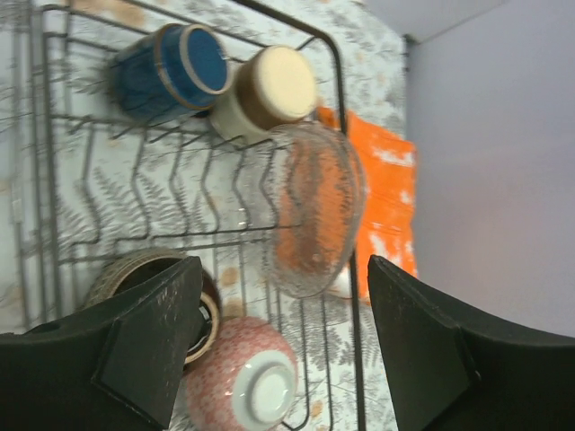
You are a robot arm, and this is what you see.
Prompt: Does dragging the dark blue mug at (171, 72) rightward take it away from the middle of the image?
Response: no

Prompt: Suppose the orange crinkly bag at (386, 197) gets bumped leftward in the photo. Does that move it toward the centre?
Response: yes

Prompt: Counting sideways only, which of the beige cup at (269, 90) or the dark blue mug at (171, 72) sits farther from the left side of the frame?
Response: the beige cup

